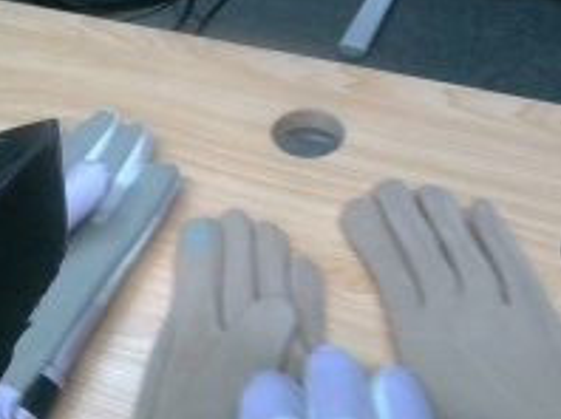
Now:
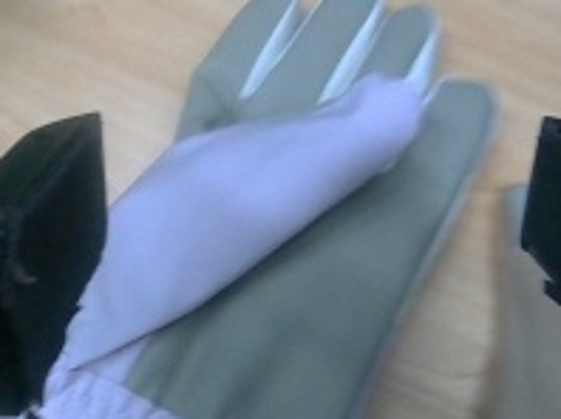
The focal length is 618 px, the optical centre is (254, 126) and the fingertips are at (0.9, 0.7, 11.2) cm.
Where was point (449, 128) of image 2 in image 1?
[143, 192]
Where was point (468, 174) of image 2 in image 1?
[153, 217]
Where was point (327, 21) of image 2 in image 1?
[77, 138]
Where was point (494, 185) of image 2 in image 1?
[179, 225]
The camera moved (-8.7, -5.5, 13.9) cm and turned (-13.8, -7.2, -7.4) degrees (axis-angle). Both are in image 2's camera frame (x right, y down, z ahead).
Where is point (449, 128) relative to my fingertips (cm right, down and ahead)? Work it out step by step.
Match in image 1: (143, 192)
Lens distortion: small
Without the rotation = (143, 192) rotated by (13.8, 7.2, 7.4) degrees = (224, 33)
Shift in x = 224 − 449 = -225 px
Pixels from centre = 224 − 254 = -30 px
Depth = (focal length × move right − pixels from centre × move ahead) ÷ shift = (618 × (-8.7) − (-30) × 13.9) ÷ (-225) = (-5376.6 − (-417)) ÷ (-225) = -4959.6 ÷ (-225) = 22.0 cm
Right of the camera = (x − centre x) × depth ÷ focal length = (449 − 254) × 22.0 ÷ 618 = 6.9 cm
Down from the camera = (y − centre y) × depth ÷ focal length = (128 − 126) × 22.0 ÷ 618 = 0.1 cm
Offset = (right, down, depth) − fingertips = (6.9, 0.1, 22.0) − (0.9, 0.7, 11.2) = (6.0, -0.6, 10.8) cm
Would the fingertips close on that exact spot? no
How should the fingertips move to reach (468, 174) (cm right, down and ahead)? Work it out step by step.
Match in image 1: (153, 217)
Lens distortion: small
Without the rotation = (153, 217) rotated by (13.8, 7.2, 7.4) degrees = (231, 59)
Shift in x = 231 − 468 = -237 px
Pixels from centre = 231 − 254 = -23 px
Depth = (focal length × move right − pixels from centre × move ahead) ÷ shift = (618 × (-8.7) − (-23) × 13.9) ÷ (-237) = (-5376.6 − (-319.7)) ÷ (-237) = -5056.9 ÷ (-237) = 21.3 cm
Right of the camera = (x − centre x) × depth ÷ focal length = (468 − 254) × 21.3 ÷ 618 = 7.4 cm
Down from the camera = (y − centre y) × depth ÷ focal length = (174 − 126) × 21.3 ÷ 618 = 1.7 cm
Offset = (right, down, depth) − fingertips = (7.4, 1.7, 21.3) − (0.9, 0.7, 11.2) = (6.5, 1.0, 10.1) cm
Would the fingertips close on that exact spot? no
